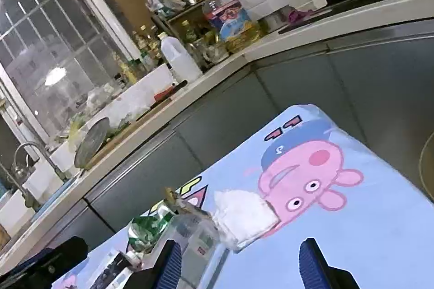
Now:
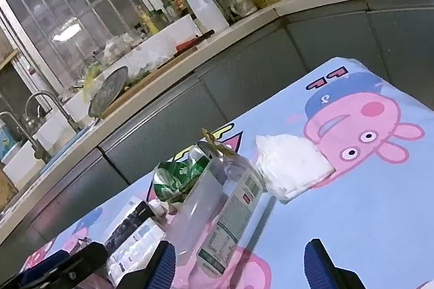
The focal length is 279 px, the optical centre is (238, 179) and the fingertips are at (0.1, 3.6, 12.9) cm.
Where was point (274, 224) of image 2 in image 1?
[228, 271]
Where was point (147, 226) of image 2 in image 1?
[124, 275]
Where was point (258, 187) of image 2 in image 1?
[213, 239]
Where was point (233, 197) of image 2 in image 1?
[189, 250]
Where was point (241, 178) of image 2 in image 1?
[195, 233]
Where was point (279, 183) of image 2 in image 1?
[232, 235]
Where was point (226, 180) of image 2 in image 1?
[187, 234]
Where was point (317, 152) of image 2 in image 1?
[265, 205]
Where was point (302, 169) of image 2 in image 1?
[252, 221]
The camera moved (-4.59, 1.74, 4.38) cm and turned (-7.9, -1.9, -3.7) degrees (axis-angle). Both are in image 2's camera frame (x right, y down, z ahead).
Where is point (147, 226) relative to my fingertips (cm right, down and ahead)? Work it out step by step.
In image 1: (124, 275)
Lens distortion: too large to triangulate
Estimated depth ≈ 35.3 cm
Right of the camera ≈ -12.1 cm
Down from the camera ≈ 6.4 cm
From the fingertips = (right, down, depth) - fingertips = (-12.1, 6.4, 35.3) - (0.1, 3.6, 12.9) = (-12.2, 2.8, 22.4) cm
Would the fingertips close on that exact spot? no
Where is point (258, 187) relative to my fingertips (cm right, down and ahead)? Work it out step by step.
In image 1: (213, 239)
Lens distortion: small
Without the rotation = (213, 239) rotated by (7.9, 1.9, 3.7) degrees = (220, 198)
Disparity in x = 220 - 258 = -38 px
Pixels from centre = 220 - 238 = -18 px
Depth = (focal length × move right - pixels from centre × move ahead) / disparity = (279 × (-4.59) - (-18) × 4.38) / (-38) = (-1280.61 - (-78.84)) / (-38) = -1201.77 / (-38) = 31.6 cm
Right of the camera = (x - centre x) × depth / focal length = (258 - 238) × 31.6 / 279 = 2.3 cm
Down from the camera = (y - centre y) × depth / focal length = (187 - 179) × 31.6 / 279 = 0.9 cm
From the fingertips = (right, down, depth) - fingertips = (2.3, 0.9, 31.6) - (0.1, 3.6, 12.9) = (2.2, -2.7, 18.7) cm
Would the fingertips close on that exact spot? no
